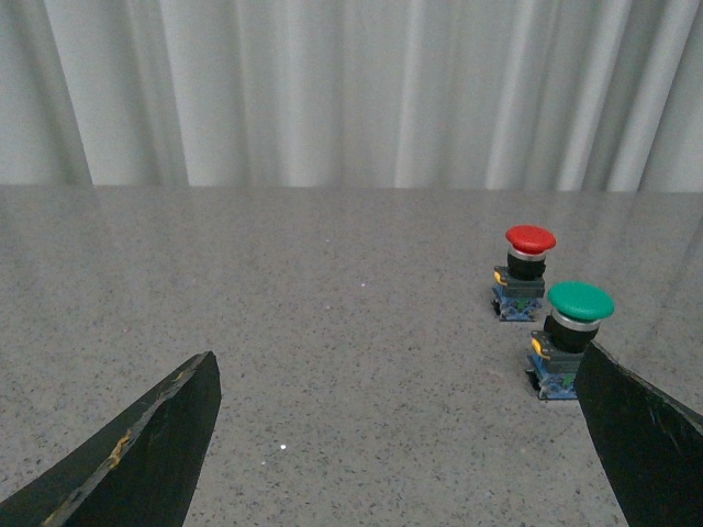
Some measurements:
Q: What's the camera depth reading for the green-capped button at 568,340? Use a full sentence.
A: Seen from the camera, the green-capped button at 568,340 lies at a depth of 27.3cm.
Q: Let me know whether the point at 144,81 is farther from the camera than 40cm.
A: Yes
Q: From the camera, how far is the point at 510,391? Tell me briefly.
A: From the lens, the point at 510,391 is about 30.0cm away.
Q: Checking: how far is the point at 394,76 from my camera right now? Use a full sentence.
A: In this image, the depth of the point at 394,76 is roughly 60.7cm.
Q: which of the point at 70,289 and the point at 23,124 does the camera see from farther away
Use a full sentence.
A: Between the point at 70,289 and the point at 23,124, the more distant from the lens is the point at 23,124.
